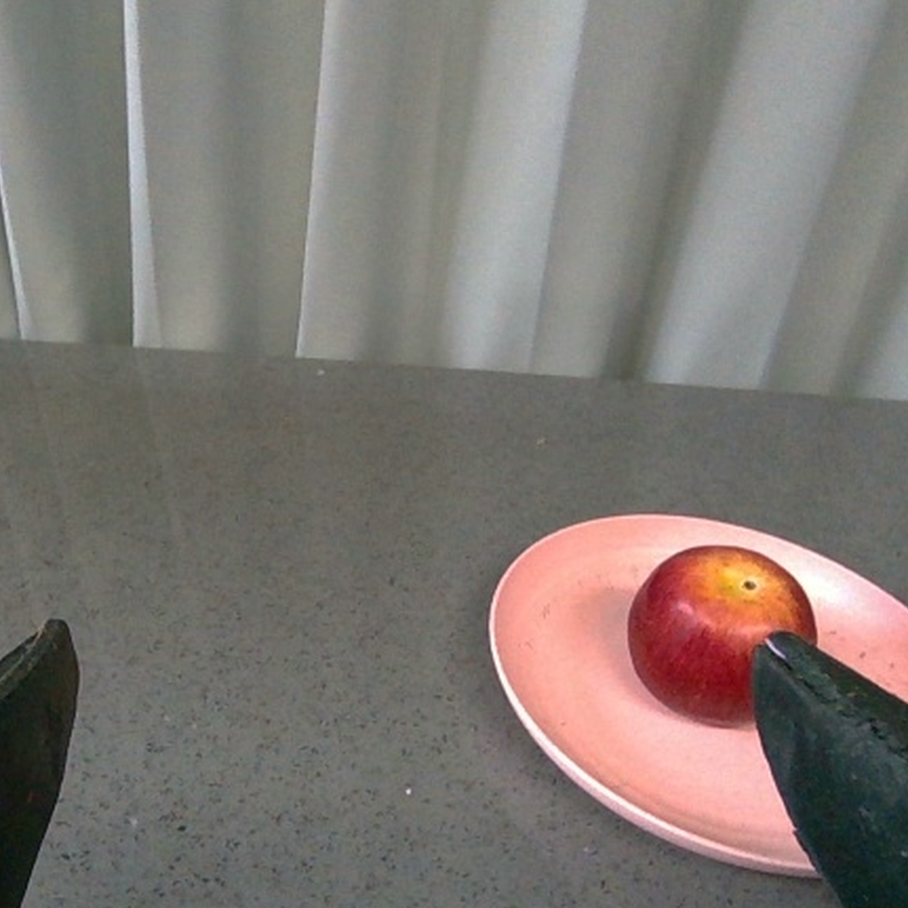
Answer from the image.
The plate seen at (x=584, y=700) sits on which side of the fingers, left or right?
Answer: right
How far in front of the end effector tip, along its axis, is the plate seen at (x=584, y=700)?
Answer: 22.1 cm
